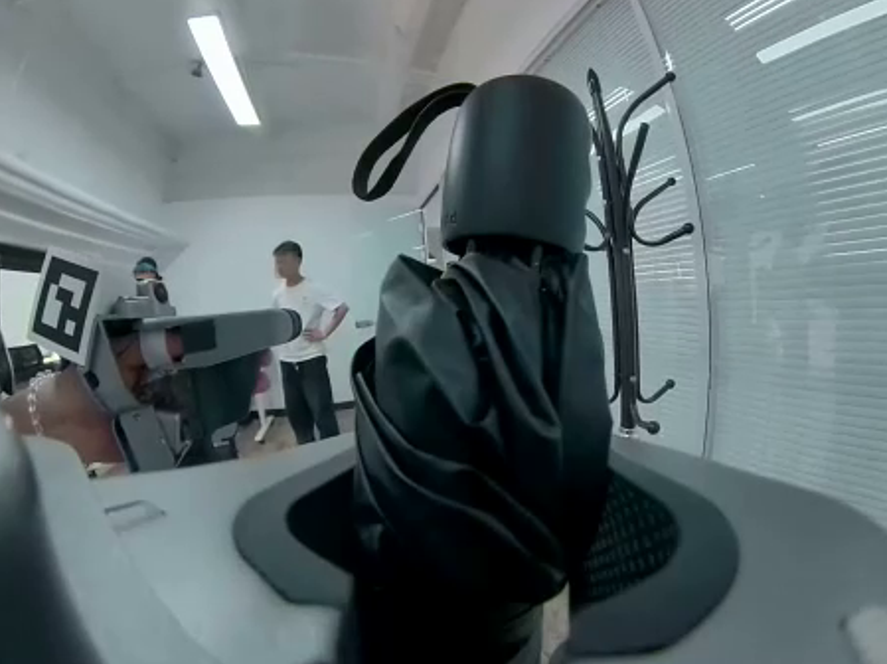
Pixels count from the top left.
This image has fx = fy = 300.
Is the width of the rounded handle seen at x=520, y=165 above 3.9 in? Nope
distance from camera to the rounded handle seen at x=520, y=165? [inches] 3.5 in
